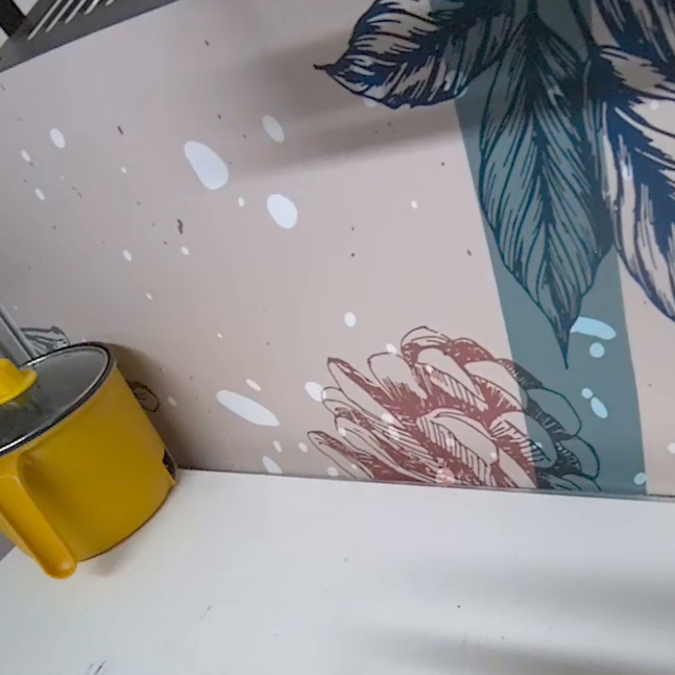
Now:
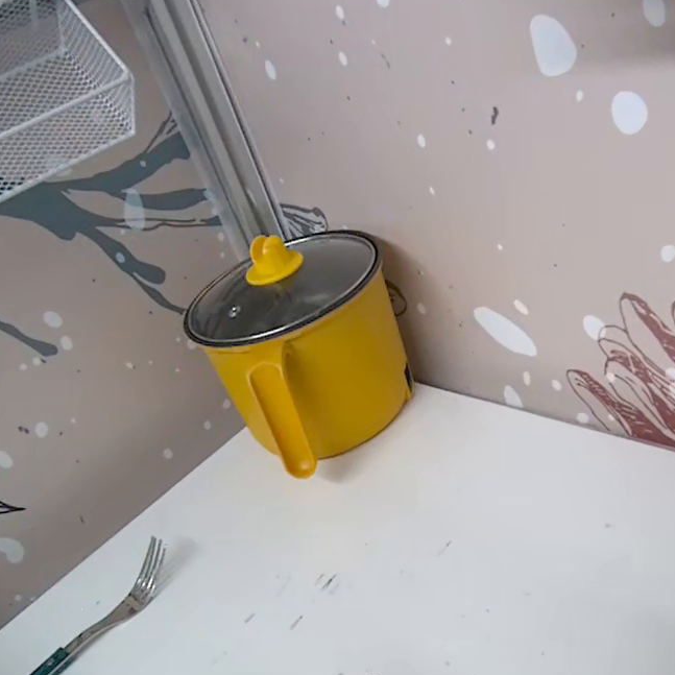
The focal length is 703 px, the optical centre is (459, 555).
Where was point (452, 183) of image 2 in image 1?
[163, 287]
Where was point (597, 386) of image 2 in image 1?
[334, 441]
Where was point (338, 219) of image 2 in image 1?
[76, 334]
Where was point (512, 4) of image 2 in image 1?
[166, 135]
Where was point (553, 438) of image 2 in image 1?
[297, 494]
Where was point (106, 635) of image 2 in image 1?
out of view
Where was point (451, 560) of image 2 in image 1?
[211, 622]
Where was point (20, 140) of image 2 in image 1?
out of view
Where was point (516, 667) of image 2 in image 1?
out of view
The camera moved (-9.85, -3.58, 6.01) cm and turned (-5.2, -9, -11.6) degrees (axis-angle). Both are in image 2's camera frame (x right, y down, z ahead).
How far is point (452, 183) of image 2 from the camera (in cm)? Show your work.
Match in image 1: (163, 287)
Lens distortion: small, but non-square pixels can throw off triangulation
Depth by eye ≈ 53.7 cm
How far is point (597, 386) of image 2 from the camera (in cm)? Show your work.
Match in image 1: (334, 441)
Lens distortion: small, but non-square pixels can throw off triangulation
Depth by eye ≈ 56.8 cm
